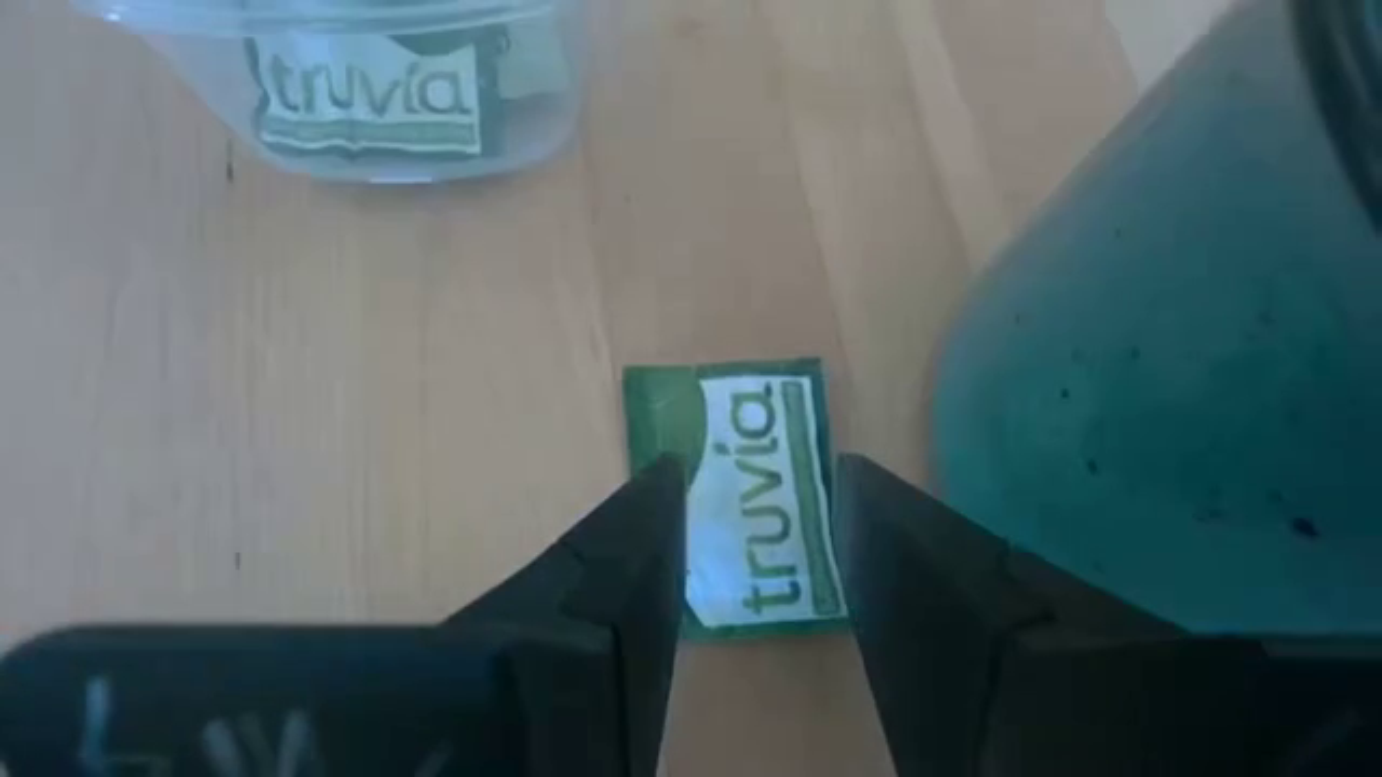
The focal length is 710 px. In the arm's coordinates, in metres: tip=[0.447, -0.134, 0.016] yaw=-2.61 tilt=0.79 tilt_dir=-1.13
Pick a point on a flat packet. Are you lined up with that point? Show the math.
Flat packet: pixel (737, 497)
Where the gripper would land, going straight down: (736, 533)
Error right in the picture: about 0.000 m
Error up in the picture: about 0.006 m
Picture right, in the arm's axes = (cos(yaw), sin(yaw)) = (cos(-2.61), sin(-2.61)) = (-0.862, -0.507)
Picture up, in the arm's axes = (-sin(yaw), cos(yaw)) = (0.507, -0.862)
Move = error right * picture right + error up * picture up = 0.000 * (-0.862, -0.507) + 0.006 * (0.507, -0.862) = (0.003, -0.005) m
New position = tip + move = (0.447, -0.134) + (0.003, -0.005) = (0.450, -0.139) m
Length of the move = sqrt(0.003^2 + (-0.005)^2) = 0.006 m
Lined up (within 0.02 m)? 0.006 < 0.02, so yes
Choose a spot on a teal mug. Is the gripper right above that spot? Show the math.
Teal mug: pixel (1143, 389)
Where the gripper would land, going straight down: (736, 533)
Error right in the picture: about 0.036 m
Error up in the picture: about 0.003 m
Picture right, in the arm's axes = (cos(yaw), sin(yaw)) = (cos(-2.61), sin(-2.61)) = (-0.862, -0.507)
Picture up, in the arm's axes = (-sin(yaw), cos(yaw)) = (0.507, -0.862)
Move = error right * picture right + error up * picture up = 0.036 * (-0.862, -0.507) + 0.003 * (0.507, -0.862) = (-0.030, -0.021) m
New position = tip + move = (0.447, -0.134) + (-0.030, -0.021) = (0.417, -0.155) m
Length of the move = sqrt((-0.030)^2 + (-0.021)^2) = 0.037 m
Lined up (within 0.02 m)? 0.037 >= 0.02, so no
